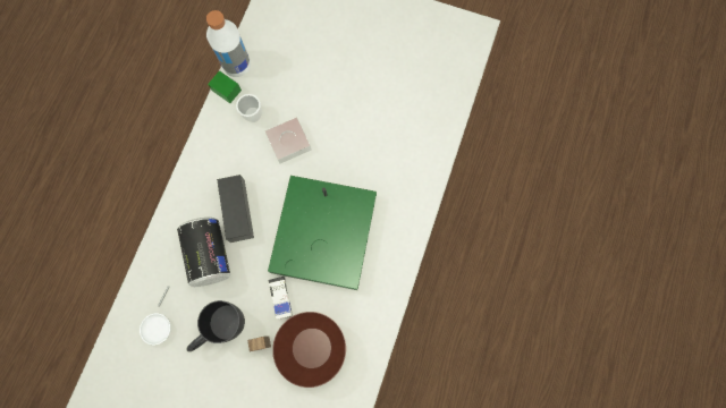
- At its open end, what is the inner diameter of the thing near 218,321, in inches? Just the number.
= 2.7
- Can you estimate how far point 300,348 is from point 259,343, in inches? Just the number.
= 3.2
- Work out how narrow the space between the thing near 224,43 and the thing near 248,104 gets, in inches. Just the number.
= 2.6
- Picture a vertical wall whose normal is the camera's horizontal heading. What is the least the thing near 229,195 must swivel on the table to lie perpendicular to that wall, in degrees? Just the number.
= 12
